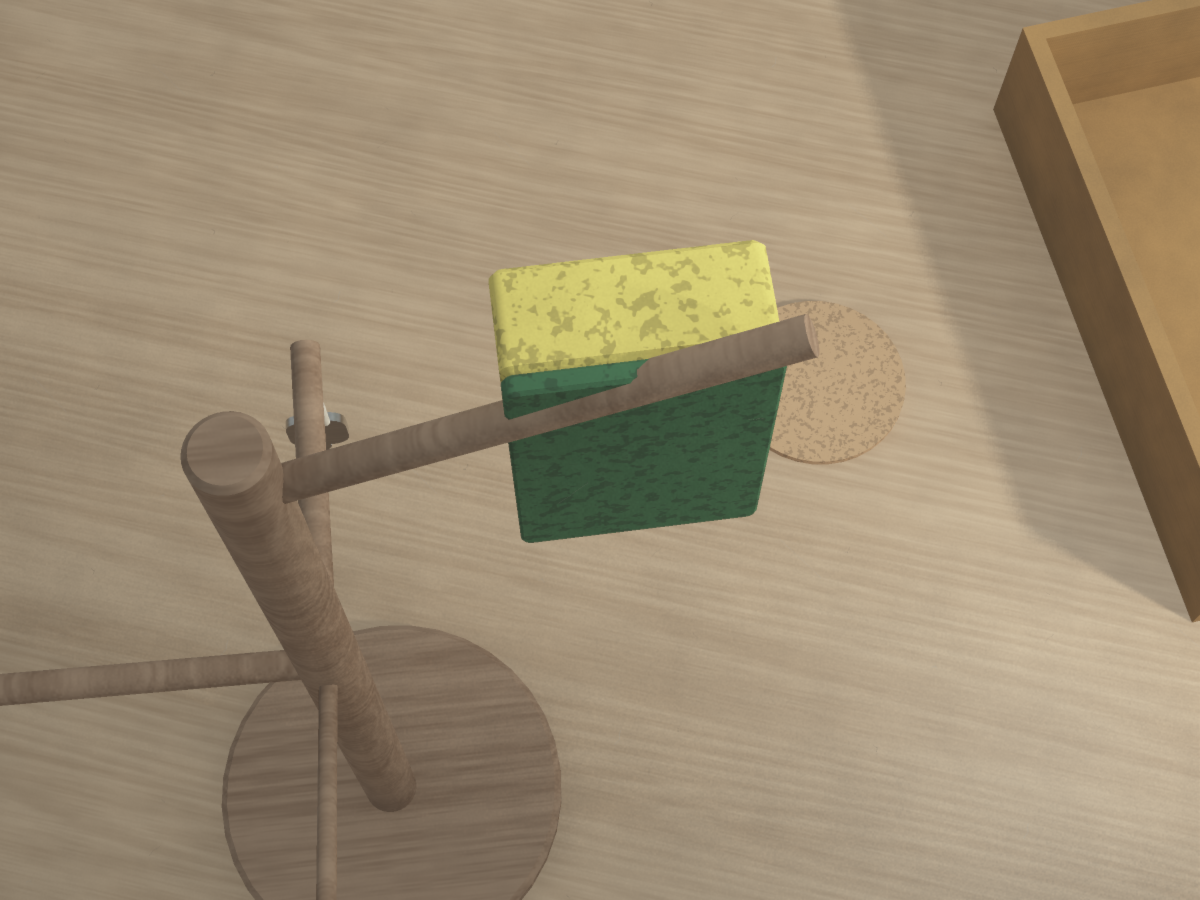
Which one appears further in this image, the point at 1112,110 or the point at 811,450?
the point at 1112,110

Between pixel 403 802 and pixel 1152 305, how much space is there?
1.379ft

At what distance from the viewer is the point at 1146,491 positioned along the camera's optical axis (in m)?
0.904

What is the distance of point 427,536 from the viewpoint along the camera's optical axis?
0.901 metres

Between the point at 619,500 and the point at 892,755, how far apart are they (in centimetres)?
38.4

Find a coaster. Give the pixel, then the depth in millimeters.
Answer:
[838,388], 928 millimeters

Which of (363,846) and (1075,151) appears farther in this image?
(1075,151)

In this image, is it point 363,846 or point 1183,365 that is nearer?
point 363,846

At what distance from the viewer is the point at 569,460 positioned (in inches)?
19.31

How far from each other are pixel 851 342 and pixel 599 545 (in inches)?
6.66

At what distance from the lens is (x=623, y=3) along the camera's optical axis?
102.2 centimetres

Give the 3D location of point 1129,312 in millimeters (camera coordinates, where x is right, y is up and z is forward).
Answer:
(253, 66, 874)

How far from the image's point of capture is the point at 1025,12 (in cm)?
102.0

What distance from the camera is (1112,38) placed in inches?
37.00

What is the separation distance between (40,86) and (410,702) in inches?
16.18

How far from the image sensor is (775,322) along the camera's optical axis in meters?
0.441

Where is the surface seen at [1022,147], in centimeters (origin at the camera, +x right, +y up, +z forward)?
(22.3, 16.0, 96.5)

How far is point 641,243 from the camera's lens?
964 mm
